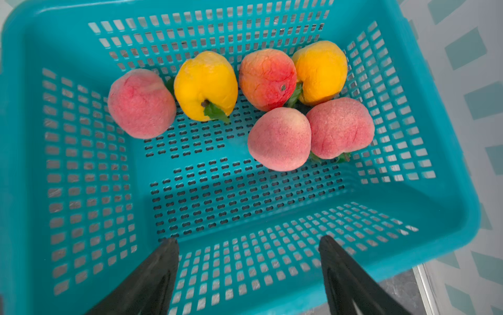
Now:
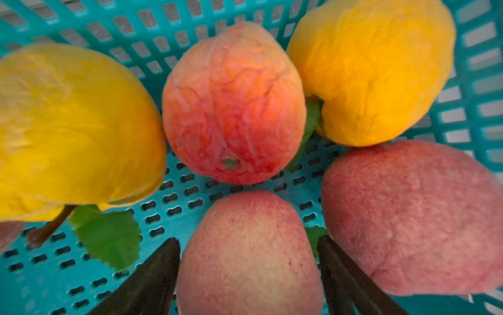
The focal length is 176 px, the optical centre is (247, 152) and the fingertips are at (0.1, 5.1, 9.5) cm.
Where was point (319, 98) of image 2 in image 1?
[301, 80]
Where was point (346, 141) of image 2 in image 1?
[311, 98]
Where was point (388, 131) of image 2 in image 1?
[326, 89]
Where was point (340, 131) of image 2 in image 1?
[309, 91]
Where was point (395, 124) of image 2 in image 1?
[328, 85]
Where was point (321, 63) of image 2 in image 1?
[301, 65]
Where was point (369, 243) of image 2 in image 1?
[319, 129]
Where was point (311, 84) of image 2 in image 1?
[298, 73]
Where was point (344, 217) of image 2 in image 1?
[311, 124]
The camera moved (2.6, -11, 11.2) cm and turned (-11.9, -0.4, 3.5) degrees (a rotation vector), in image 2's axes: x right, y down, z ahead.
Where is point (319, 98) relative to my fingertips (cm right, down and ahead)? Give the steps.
Same point in image 1: (301, 80)
Lens distortion: small, but non-square pixels can throw off triangulation
Estimated depth ≈ 9.2 cm
Right of the camera = (x - centre x) * depth / focal length = (319 - 247) * 9.2 / 176 = 3.8 cm
Down from the camera = (y - centre y) * depth / focal length = (98 - 152) * 9.2 / 176 = -2.8 cm
From the fingertips = (right, down, depth) - fingertips = (3.8, -2.8, 9.2) - (0.1, 5.1, 9.5) = (3.7, -7.9, -0.3) cm
Would the fingertips close on that exact spot? no
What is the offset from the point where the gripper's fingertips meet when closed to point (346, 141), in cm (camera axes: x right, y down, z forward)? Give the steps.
Same point in image 1: (311, 98)
Lens distortion: small
Corrected for the turn = (311, 98) rotated by (11.9, 0.4, -3.5) degrees = (314, 50)
Parallax in y = 50 - 141 = -91 px
Pixels from centre = 50 - 152 = -102 px
Depth = (focal length * move down - pixels from centre * move ahead) / parallax = (176 * (-11) - (-102) * 11.2) / (-91) = (-1936 - (-1142.4)) / (-91) = -793.6 / (-91) = 8.7 cm
Right of the camera = (x - centre x) * depth / focal length = (346 - 247) * 8.7 / 176 = 4.9 cm
Down from the camera = (y - centre y) * depth / focal length = (141 - 152) * 8.7 / 176 = -0.5 cm
From the fingertips = (right, down, depth) - fingertips = (4.9, -0.5, 8.7) - (0.1, 5.1, 9.5) = (4.8, -5.6, -0.8) cm
Would the fingertips close on that exact spot? no
